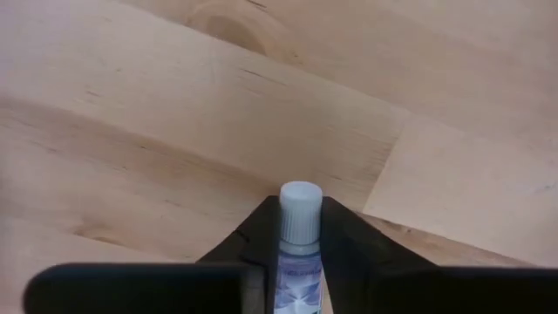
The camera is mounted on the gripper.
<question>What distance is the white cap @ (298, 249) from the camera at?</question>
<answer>Maybe 0.098 metres.</answer>
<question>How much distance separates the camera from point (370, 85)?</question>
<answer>It's roughly 0.105 metres from the lens.</answer>
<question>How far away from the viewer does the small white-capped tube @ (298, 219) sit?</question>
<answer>The depth is 0.096 metres.</answer>
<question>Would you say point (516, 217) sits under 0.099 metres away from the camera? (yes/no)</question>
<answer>no</answer>
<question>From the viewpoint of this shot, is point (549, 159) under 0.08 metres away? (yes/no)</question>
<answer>no</answer>
